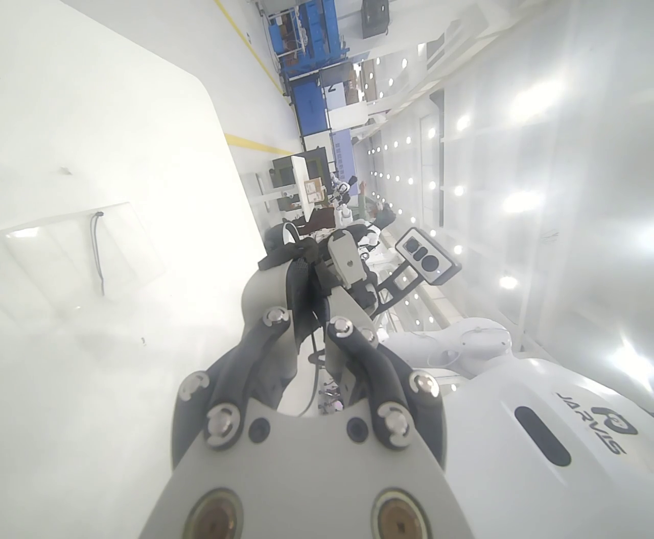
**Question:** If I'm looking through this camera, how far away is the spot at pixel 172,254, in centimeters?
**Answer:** Seen from the camera, the spot at pixel 172,254 lies at a depth of 37.2 cm.

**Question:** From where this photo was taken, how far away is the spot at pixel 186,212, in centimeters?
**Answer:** From where the picture was taken, the spot at pixel 186,212 is about 42.5 cm away.

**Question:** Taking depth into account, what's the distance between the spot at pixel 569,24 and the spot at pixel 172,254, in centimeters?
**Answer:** As the crow flies, the spot at pixel 569,24 to the spot at pixel 172,254 is 561.2 cm.

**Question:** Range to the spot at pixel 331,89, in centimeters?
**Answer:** The spot at pixel 331,89 appears at a camera distance of 551.0 cm.

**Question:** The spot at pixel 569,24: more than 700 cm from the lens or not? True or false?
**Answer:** false

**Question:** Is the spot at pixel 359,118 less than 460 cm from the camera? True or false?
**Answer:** false

